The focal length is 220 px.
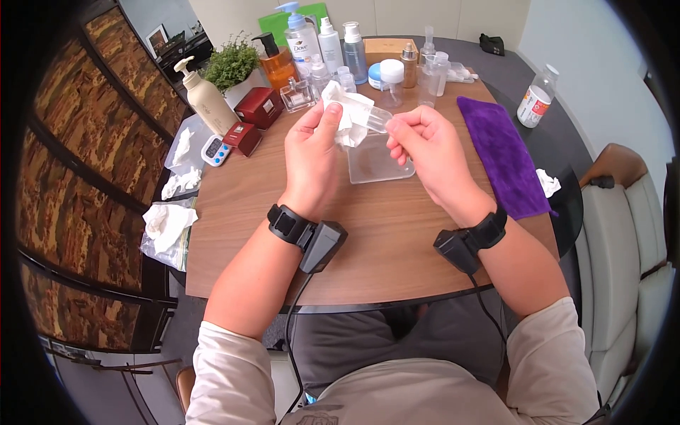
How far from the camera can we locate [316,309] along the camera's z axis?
1.234 feet

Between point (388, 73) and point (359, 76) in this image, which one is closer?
point (388, 73)

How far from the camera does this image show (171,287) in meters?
0.98

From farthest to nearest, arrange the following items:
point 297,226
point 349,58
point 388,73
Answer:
point 349,58
point 388,73
point 297,226

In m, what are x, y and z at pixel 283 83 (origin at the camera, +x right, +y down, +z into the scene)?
(-0.155, -0.305, 0.435)

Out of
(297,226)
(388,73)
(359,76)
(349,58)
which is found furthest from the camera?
(359,76)

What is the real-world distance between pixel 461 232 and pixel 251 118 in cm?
47.0

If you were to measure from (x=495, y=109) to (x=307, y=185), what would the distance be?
1.548 feet

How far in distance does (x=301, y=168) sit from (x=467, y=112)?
387mm

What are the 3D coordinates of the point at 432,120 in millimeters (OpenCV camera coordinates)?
(101, -112, 234)

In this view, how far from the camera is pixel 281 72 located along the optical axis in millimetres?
409

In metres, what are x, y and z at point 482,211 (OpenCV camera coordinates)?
(0.155, -0.002, 0.221)

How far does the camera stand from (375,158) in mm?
392

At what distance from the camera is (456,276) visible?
29.3 cm

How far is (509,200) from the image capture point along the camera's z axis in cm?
30.7

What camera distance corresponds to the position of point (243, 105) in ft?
1.38

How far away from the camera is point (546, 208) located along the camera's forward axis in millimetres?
291

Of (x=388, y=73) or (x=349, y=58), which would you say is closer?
(x=388, y=73)

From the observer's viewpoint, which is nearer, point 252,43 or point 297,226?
point 297,226

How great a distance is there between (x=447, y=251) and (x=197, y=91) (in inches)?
20.43

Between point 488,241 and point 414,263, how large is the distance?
0.382ft

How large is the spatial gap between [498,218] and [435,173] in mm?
98

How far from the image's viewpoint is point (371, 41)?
516 millimetres
